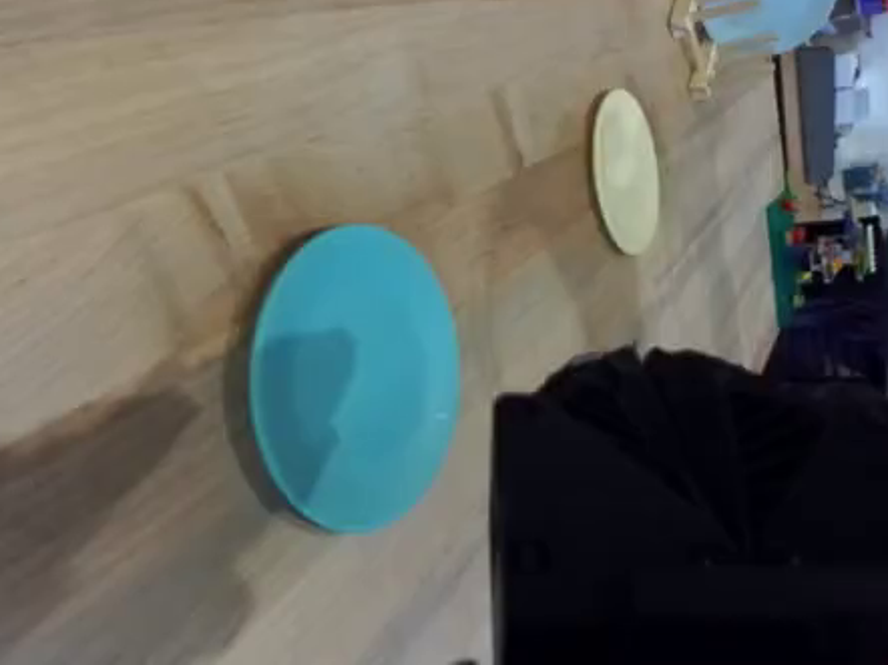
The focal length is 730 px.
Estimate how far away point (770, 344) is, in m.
0.906
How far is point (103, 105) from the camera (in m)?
0.204
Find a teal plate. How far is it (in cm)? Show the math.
Location: (352, 366)
Edge pixels: (354, 226), (354, 531)
Size in the image = 531 - 226 = 305 px
Actual size: about 11.3 cm
Distance from the camera = focal length * actual size / size in the image = 730 * 11.3 / 305 = 27.0 cm
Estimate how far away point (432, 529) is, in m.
0.320
